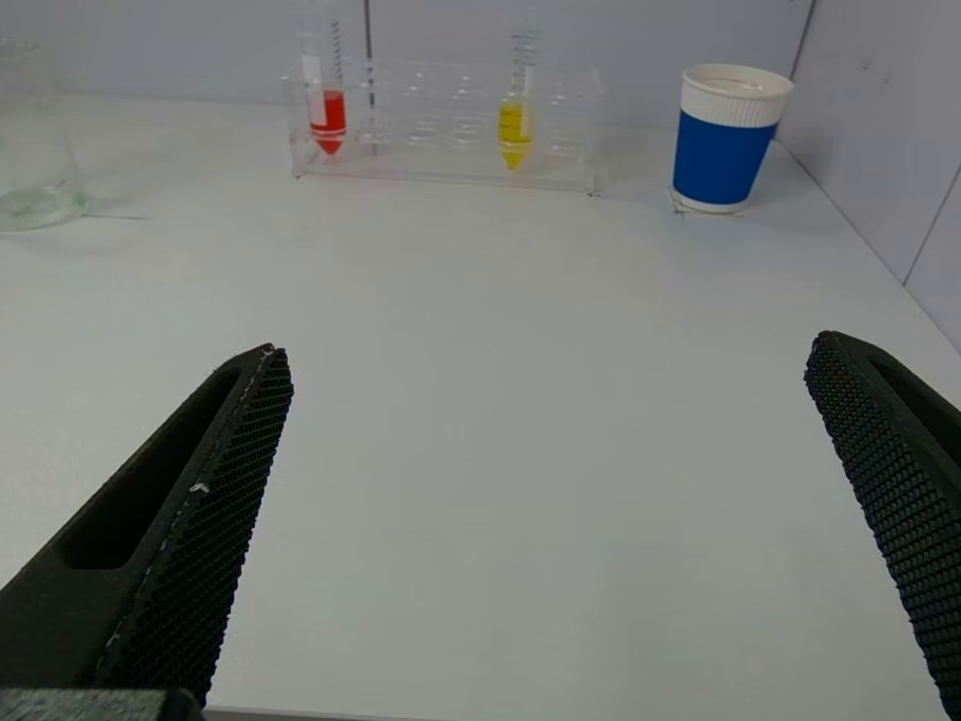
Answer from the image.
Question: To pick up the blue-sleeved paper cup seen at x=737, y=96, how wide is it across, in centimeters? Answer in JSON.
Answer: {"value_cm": 6.2}

